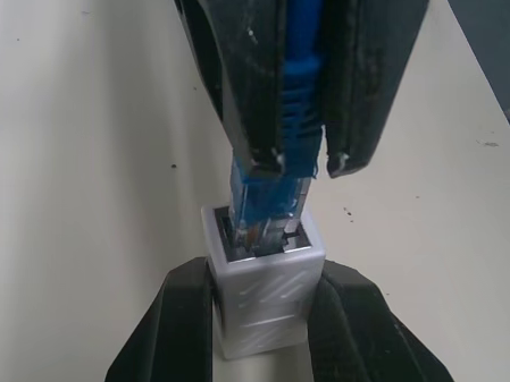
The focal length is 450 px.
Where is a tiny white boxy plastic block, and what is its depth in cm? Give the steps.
Position in the image: (265, 291)
Endpoints: (216, 283), (322, 269)
Size in pixels = √((322 − 216)² + (283 − 269)²) = 107 px
Actual size ≈ 2.0 cm
Distance from the camera = focal length × actual size ÷ size in pixels = 450 × 2.0 ÷ 107 = 8.4 cm
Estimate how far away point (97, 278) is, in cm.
11.3
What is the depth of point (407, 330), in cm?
6.9
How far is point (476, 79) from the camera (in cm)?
15.2
